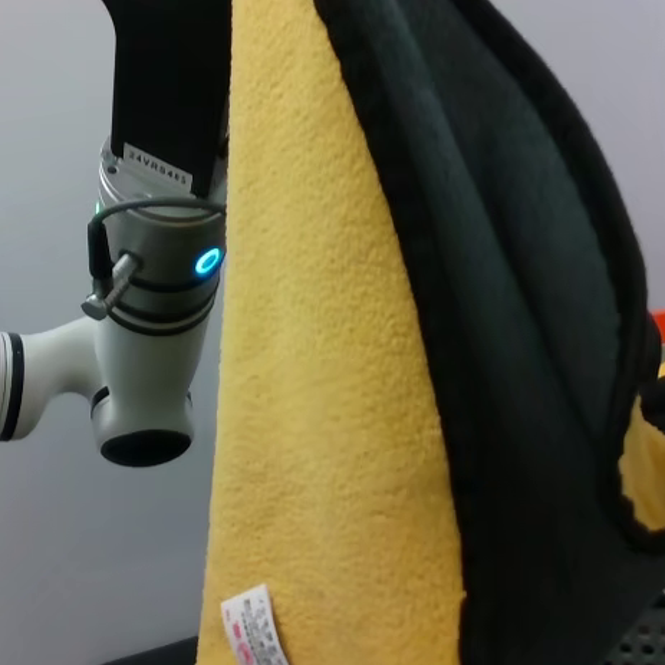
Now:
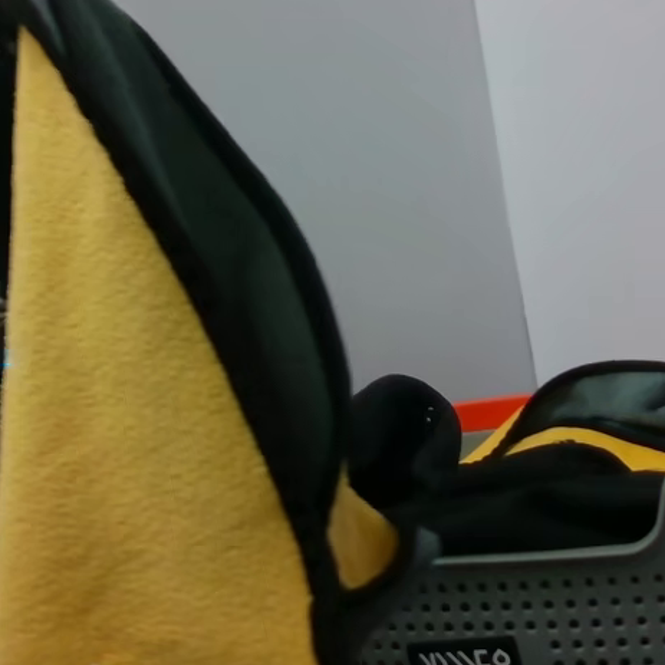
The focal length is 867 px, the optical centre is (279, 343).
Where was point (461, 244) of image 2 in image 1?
[643, 139]
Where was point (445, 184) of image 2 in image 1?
[626, 71]
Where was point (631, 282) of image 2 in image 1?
out of view
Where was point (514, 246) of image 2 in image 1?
out of view
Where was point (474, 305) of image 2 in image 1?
[657, 206]
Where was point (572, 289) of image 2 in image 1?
out of view
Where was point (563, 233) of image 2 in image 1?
out of view
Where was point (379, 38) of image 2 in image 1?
out of view
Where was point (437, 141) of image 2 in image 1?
[617, 23]
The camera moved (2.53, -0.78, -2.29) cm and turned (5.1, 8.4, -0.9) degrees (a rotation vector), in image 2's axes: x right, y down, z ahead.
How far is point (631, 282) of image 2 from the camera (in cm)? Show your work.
Same point in image 1: out of view, so can't triangulate
Depth ~ 66.7 cm
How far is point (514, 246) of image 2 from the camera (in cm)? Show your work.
Same point in image 1: out of view, so can't triangulate
Depth ~ 78.2 cm
